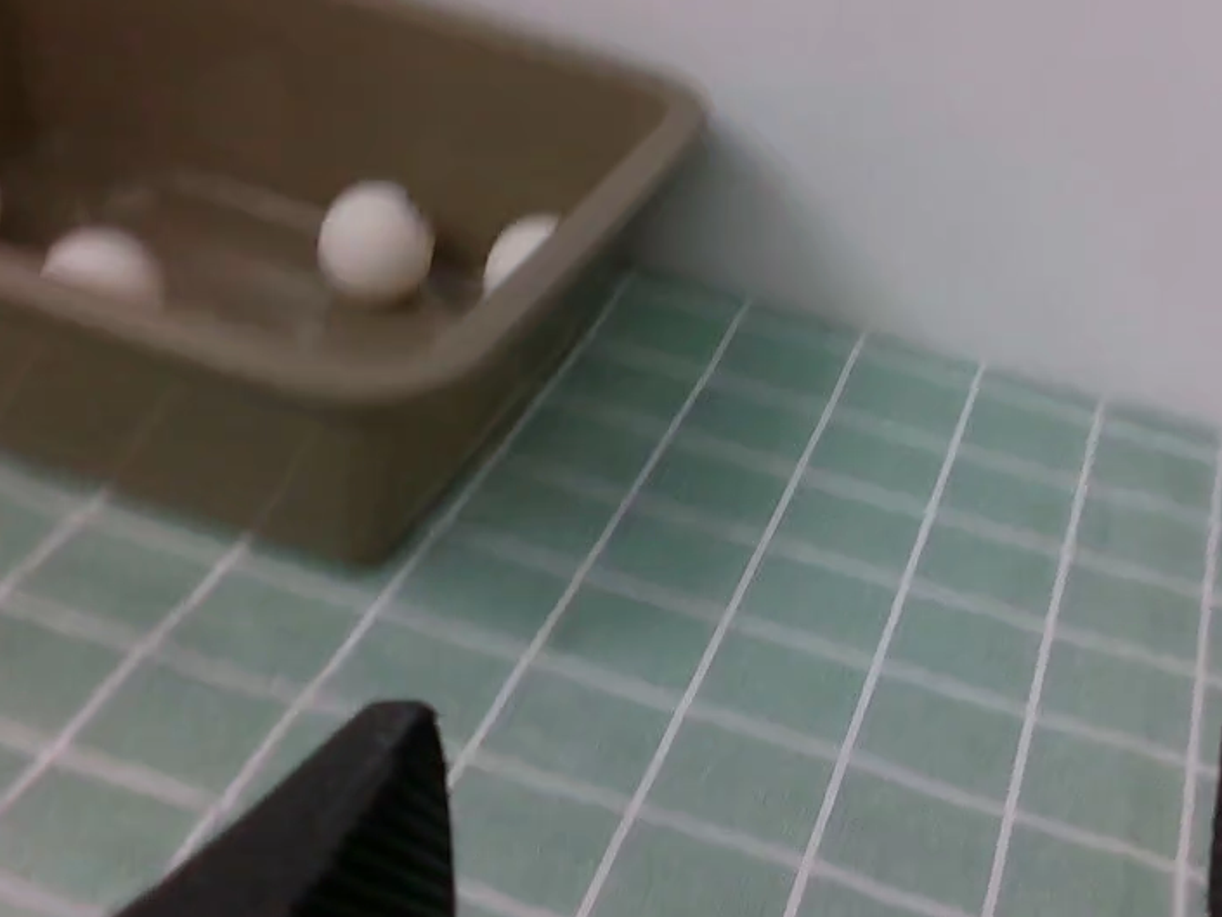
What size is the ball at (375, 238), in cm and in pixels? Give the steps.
Real size ≈ 4.1 cm
Edges: (375, 182), (375, 302)
Apparent size = 302 - 182 = 120 px
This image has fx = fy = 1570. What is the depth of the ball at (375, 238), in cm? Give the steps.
Depth = focal length × real size / apparent size = 1570 × 4.1 / 120 = 53.6 cm
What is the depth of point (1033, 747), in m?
0.357
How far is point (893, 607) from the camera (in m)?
0.391
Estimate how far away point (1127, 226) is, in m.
0.515
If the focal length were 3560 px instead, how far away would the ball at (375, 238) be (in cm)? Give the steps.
Depth = focal length × real size / apparent size = 3560 × 4.1 / 120 = 121.6 cm
